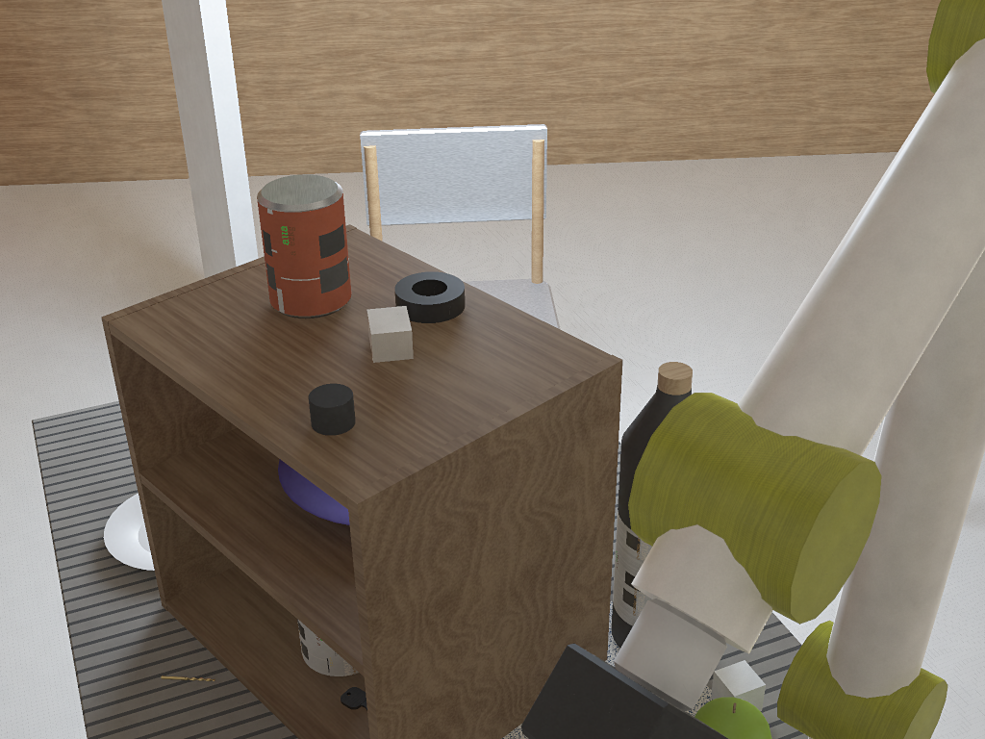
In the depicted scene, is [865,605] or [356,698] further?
[356,698]

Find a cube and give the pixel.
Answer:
[739, 684]

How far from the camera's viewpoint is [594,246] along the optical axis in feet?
13.480

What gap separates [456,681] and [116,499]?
1.918 feet

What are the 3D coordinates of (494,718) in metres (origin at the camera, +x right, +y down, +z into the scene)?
(0.002, 0.314, 1.082)

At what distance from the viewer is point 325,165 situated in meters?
4.673

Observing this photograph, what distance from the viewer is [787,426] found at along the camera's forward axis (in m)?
0.618

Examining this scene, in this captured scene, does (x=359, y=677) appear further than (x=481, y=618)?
Yes

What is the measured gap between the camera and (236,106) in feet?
9.589

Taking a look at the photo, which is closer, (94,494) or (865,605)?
(865,605)

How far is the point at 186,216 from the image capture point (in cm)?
435.9

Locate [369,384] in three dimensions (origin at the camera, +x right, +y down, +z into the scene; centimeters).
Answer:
(-10.0, 1.2, 97.7)

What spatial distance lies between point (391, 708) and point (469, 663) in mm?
86

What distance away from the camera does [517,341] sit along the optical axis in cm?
103.3

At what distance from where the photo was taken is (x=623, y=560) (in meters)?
1.142

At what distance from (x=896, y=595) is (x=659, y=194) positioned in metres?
3.714

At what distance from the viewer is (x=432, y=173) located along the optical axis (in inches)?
108.04

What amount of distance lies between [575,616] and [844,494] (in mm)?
553
